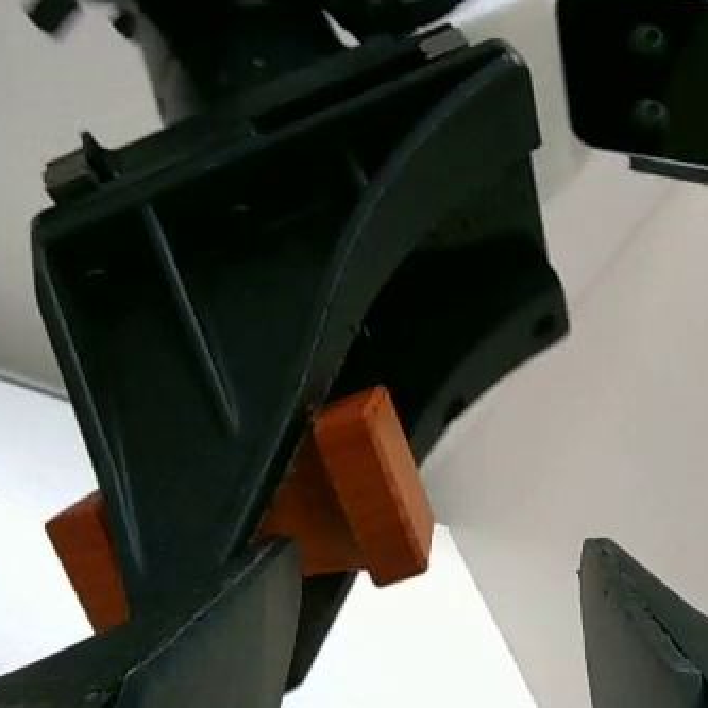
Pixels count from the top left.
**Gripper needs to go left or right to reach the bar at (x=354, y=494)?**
left

